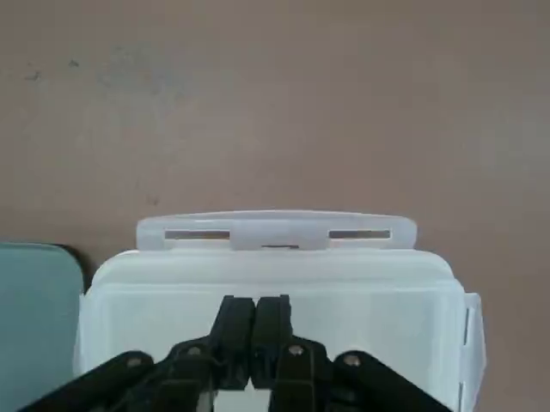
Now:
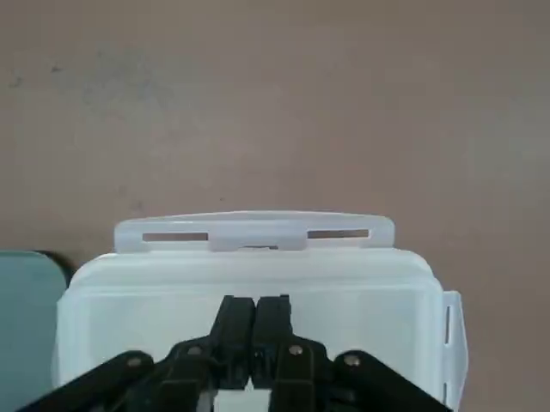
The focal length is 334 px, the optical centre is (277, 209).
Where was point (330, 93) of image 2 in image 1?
[346, 90]
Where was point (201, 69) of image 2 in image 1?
[217, 65]
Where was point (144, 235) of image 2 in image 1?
[166, 233]
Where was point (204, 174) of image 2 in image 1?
[219, 171]
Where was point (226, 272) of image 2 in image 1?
[249, 272]
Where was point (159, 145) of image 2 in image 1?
[175, 141]
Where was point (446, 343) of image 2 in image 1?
[464, 344]
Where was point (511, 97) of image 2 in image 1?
[529, 95]
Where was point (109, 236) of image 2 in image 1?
[129, 233]
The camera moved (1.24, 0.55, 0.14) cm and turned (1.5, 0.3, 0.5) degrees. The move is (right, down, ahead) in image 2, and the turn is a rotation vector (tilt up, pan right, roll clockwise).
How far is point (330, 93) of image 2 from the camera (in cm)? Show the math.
In image 1: (346, 90)
Lens distortion: small
Corrected for the turn = (346, 90) rotated by (-1.5, -0.3, -0.5) degrees = (343, 99)
Disparity in x = 343 - 330 = 13 px
Pixels from centre = 343 - 277 = 66 px
Depth = (focal length * move right - pixels from centre * move ahead) / disparity = (334 * 1.24 - 66 * 0.14) / 13 = (414.16 - 9.24) / 13 = 404.92 / 13 = 31.1 cm
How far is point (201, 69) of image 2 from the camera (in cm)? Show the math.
In image 1: (217, 65)
Lens distortion: small
Corrected for the turn = (217, 65) rotated by (-1.5, -0.3, -0.5) degrees = (215, 76)
Disparity in x = 215 - 201 = 14 px
Pixels from centre = 215 - 277 = -62 px
Depth = (focal length * move right - pixels from centre * move ahead) / disparity = (334 * 1.24 - (-62) * 0.14) / 14 = (414.16 - (-8.68)) / 14 = 422.84 / 14 = 30.2 cm
